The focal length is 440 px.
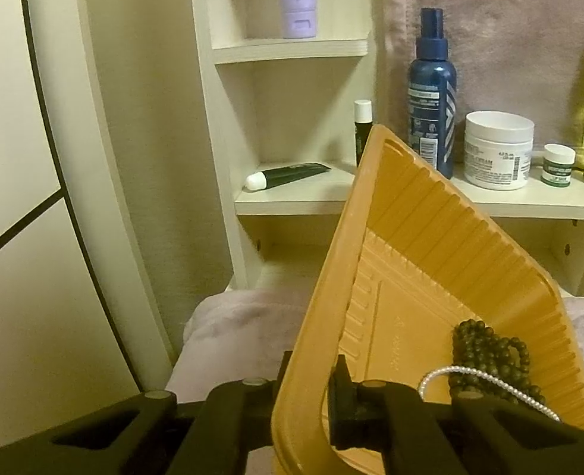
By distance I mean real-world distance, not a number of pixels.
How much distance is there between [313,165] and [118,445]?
37.4 centimetres

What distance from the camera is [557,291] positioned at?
31.8cm

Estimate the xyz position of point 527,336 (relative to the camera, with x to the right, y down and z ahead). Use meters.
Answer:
(0.187, 0.078, 0.311)

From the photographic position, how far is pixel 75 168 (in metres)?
0.44

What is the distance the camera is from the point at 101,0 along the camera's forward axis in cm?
38.4

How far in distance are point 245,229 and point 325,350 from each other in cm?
28.8

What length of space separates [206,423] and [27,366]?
41.7 cm

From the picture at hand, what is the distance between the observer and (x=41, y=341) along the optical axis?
41.5cm

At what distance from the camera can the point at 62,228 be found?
452 millimetres

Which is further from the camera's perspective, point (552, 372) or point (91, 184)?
point (91, 184)

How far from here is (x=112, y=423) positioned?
0.08 metres

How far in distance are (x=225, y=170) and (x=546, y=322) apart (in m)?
0.29

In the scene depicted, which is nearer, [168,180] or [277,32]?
[277,32]

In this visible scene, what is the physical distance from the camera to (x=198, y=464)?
0.212 ft

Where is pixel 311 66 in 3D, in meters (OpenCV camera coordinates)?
(0.017, -0.161, 0.397)

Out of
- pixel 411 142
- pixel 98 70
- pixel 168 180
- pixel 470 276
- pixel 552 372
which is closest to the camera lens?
pixel 552 372

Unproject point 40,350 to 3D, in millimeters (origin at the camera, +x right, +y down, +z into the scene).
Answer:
(-273, 118, 413)

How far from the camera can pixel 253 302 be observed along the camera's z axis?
40.1cm

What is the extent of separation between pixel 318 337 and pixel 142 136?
0.41 meters

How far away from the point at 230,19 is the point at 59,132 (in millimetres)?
225

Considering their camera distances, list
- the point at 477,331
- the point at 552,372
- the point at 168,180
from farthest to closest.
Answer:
the point at 168,180 → the point at 477,331 → the point at 552,372

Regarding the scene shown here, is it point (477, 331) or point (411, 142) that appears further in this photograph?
point (411, 142)

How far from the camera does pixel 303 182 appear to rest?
1.308ft
